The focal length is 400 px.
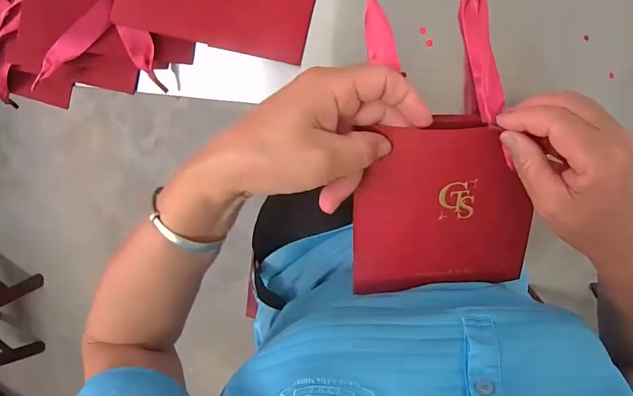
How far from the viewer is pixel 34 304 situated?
4.203 ft

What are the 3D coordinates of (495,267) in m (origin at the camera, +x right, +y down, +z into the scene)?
(0.141, 0.060, 0.292)

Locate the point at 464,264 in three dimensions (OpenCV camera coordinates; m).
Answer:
(0.112, 0.054, 0.289)

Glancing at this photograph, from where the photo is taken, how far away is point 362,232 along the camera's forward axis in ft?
0.945

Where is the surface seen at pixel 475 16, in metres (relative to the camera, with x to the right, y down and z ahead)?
(0.115, -0.129, 0.248)

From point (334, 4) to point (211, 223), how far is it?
0.177 m

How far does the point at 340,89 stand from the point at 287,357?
0.168m

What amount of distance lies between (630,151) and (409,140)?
5.64 inches

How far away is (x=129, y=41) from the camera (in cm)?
24.1

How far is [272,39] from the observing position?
0.256 meters

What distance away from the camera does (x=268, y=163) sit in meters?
0.213

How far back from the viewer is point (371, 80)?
8.56 inches

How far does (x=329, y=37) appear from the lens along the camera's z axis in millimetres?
270

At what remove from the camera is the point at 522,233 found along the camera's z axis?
0.281 metres

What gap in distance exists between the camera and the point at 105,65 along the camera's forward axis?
0.256m
